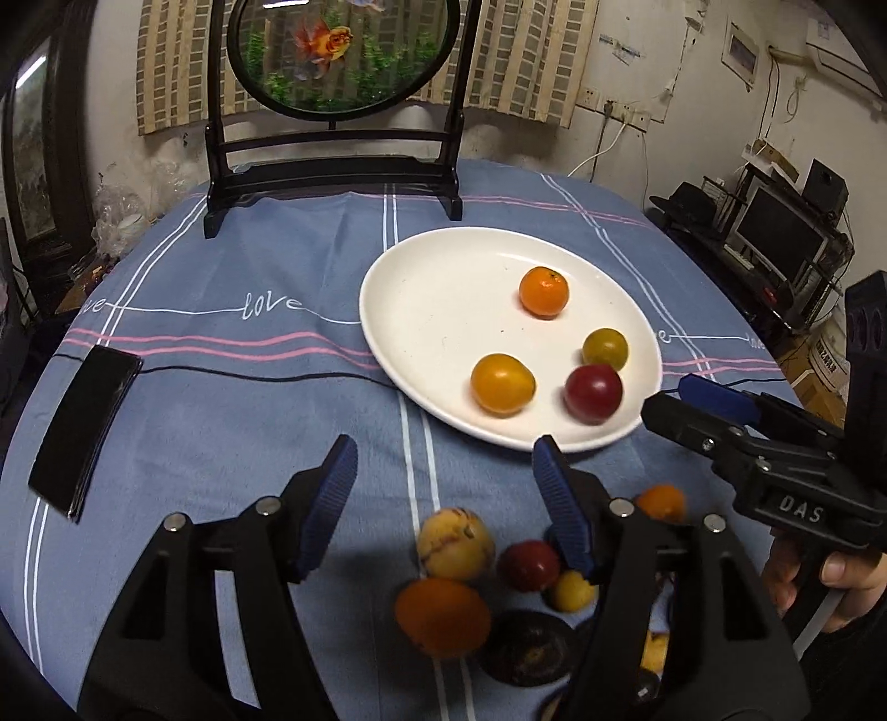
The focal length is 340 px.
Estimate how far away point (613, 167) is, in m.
1.052
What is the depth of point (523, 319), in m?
0.297
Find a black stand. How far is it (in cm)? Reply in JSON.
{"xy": [333, 183], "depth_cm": 42.3}
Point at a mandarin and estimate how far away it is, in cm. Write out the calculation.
Position in the image: (544, 291)
Endpoints: (520, 281), (566, 304)
Span in pixels = √((566 - 520)² + (304 - 281)²) = 51 px
Physical span ≈ 4.5 cm
Depth = focal length · physical span / span in pixels = 340 · 4.5 / 51 = 30.0 cm
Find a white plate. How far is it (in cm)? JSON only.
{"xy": [444, 310], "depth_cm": 28.8}
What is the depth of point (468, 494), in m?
0.185
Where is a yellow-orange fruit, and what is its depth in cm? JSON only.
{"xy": [502, 384], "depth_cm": 20.2}
